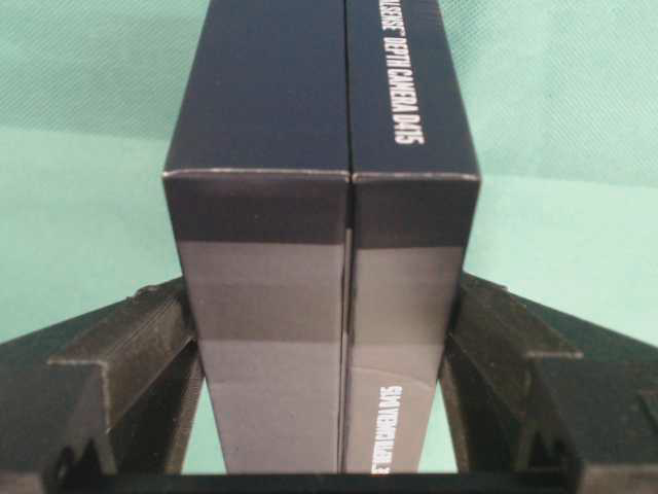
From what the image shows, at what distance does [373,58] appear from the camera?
0.118 m

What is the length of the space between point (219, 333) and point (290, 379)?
0.068 ft

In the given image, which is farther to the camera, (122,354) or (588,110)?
(588,110)

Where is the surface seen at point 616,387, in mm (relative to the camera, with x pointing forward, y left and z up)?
(87, -38, -17)

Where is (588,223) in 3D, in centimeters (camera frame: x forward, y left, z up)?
(25.6, -10.0, 1.2)

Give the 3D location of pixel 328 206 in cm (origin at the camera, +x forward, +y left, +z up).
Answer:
(9.8, 0.0, 0.7)

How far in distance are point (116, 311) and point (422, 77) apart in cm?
6.6

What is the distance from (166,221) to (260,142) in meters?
0.174

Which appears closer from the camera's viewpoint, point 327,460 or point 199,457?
point 327,460

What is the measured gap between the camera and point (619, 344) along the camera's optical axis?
103 millimetres

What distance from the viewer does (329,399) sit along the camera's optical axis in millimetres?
141

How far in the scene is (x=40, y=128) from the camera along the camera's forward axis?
0.827 feet

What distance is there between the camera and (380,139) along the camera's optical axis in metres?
0.102

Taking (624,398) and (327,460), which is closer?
(624,398)

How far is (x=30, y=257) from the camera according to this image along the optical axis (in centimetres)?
27.3

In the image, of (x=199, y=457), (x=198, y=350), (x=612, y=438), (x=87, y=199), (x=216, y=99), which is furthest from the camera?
(x=199, y=457)

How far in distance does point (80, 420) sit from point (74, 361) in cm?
1.1

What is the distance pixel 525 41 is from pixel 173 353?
0.175 meters

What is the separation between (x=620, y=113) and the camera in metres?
0.240

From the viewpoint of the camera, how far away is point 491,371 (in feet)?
0.366

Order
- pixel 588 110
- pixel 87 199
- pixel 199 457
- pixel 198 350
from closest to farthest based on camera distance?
pixel 198 350 < pixel 588 110 < pixel 87 199 < pixel 199 457

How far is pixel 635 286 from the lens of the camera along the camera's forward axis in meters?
0.264
